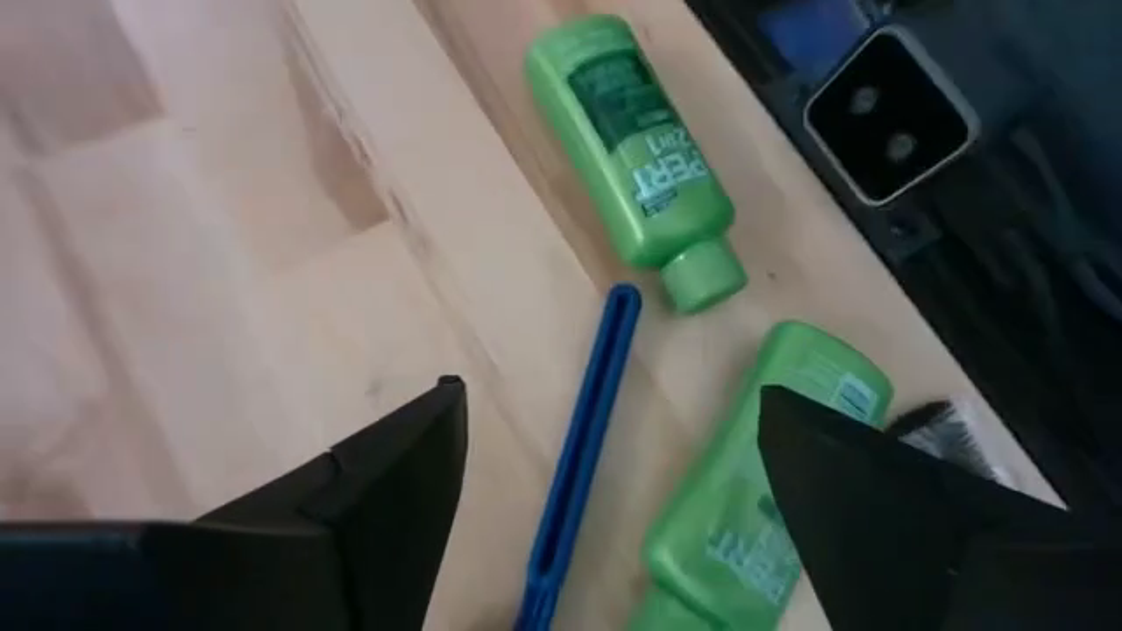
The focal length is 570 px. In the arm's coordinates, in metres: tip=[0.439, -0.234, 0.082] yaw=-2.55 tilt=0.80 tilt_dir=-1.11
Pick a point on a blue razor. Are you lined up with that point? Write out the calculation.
Blue razor: at (581, 439)
Spot straight below the gripper: (578, 469)
Error right in the image ≈ 0.001 m
Error up in the image ≈ 0.009 m
Image right, in the arm's axes = (cos(yaw), sin(yaw)) = (cos(-2.55), sin(-2.55)) = (-0.830, -0.558)
Image up, in the arm's axes = (-sin(yaw), cos(yaw)) = (0.558, -0.830)
Move = error right · image right + error up · image up = 0.001 · (-0.830, -0.558) + 0.009 · (0.558, -0.830) = (0.004, -0.008) m
Target = tip + move = (0.439, -0.234) + (0.004, -0.008) = (0.443, -0.242) m
Length of the move = √(0.004² + (-0.008)²) = 0.009 m
Lined up (within 0.02 m)? 0.009 < 0.02, so yes
